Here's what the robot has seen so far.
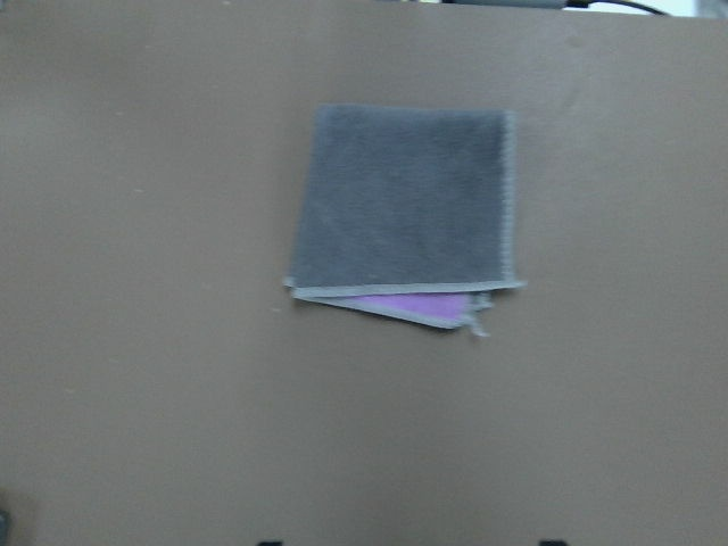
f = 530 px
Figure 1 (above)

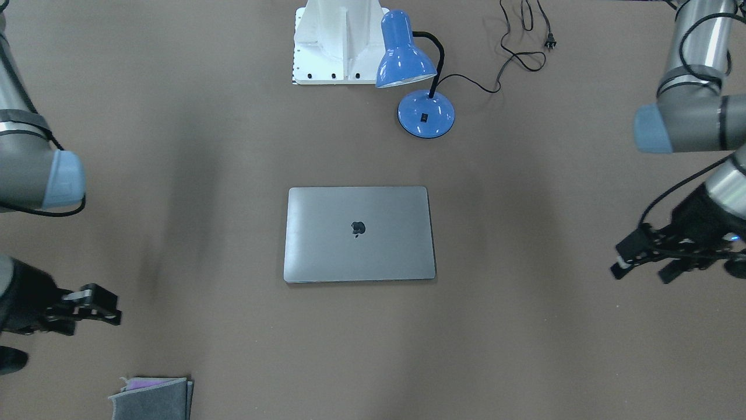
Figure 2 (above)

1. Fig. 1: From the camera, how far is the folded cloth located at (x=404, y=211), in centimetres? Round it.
about 34 cm
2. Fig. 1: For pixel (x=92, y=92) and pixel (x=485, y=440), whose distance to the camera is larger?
pixel (x=92, y=92)
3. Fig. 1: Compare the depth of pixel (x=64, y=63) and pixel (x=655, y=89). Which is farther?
pixel (x=64, y=63)
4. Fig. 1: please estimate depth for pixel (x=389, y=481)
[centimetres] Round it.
about 31 cm
